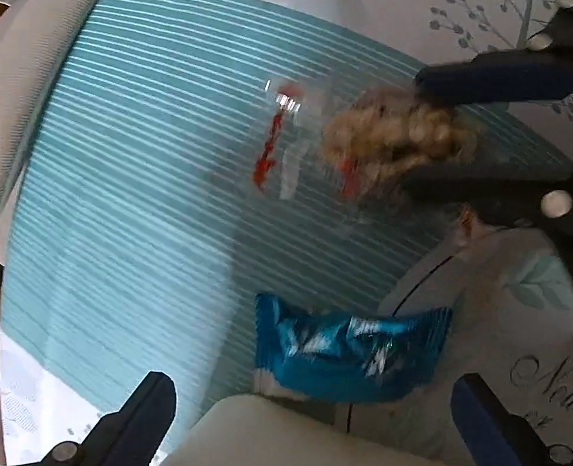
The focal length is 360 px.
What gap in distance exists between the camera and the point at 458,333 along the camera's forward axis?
139mm

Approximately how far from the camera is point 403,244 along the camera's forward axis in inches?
5.54

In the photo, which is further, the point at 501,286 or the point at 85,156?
the point at 85,156

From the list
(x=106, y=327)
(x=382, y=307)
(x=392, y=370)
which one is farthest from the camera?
(x=106, y=327)

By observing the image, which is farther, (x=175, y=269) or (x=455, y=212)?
(x=175, y=269)

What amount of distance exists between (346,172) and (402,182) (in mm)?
19

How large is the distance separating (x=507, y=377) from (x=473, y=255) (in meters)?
0.06

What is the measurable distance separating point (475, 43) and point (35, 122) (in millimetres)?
225

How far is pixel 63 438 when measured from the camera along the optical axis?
0.18 meters

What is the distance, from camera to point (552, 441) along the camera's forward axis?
13.2 cm

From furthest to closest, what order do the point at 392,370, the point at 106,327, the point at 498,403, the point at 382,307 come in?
1. the point at 106,327
2. the point at 382,307
3. the point at 392,370
4. the point at 498,403

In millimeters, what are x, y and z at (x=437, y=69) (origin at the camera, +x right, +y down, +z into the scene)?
(49, -57, 106)

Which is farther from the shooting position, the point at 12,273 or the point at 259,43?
the point at 12,273

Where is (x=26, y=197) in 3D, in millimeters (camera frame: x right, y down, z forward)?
(-148, -25, 168)

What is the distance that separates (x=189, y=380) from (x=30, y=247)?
11.9 cm

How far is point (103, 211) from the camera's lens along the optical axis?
0.16 m

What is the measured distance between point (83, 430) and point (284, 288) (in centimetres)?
15.9

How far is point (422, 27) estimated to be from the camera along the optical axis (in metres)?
0.13

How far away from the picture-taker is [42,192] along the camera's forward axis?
0.17m

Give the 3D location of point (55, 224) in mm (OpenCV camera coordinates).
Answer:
(-123, -8, 166)

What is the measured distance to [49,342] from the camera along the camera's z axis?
172mm

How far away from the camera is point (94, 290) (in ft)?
0.54

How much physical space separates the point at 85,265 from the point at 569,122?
0.24 m
